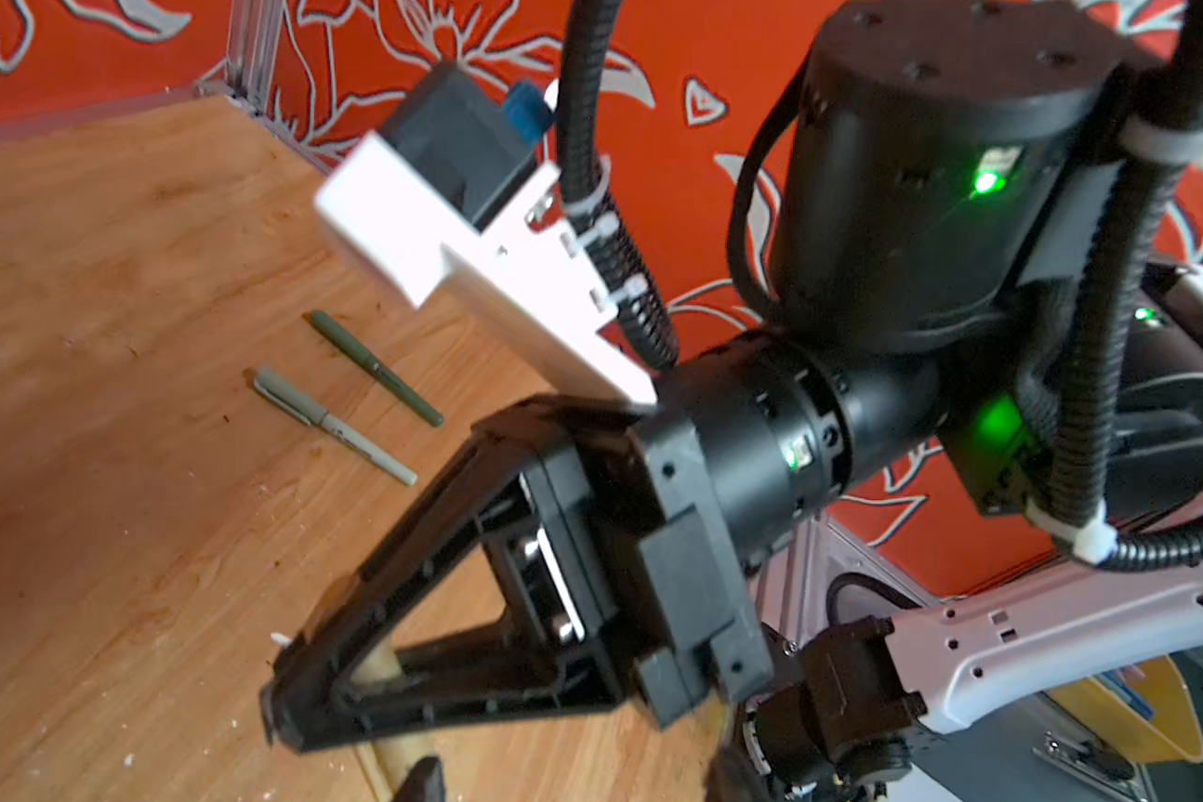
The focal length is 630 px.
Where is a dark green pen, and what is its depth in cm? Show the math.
Position in the image: (321, 319)
Edge pixels: (311, 313), (442, 422)
Size in the image = sqrt((442 - 311)^2 + (422 - 313)^2) = 170 px
Real size: about 13.9 cm
Depth = focal length * real size / size in the image = 630 * 13.9 / 170 = 51.5 cm
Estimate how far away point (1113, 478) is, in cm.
17.1
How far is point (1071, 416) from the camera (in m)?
0.150
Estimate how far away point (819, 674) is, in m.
0.429
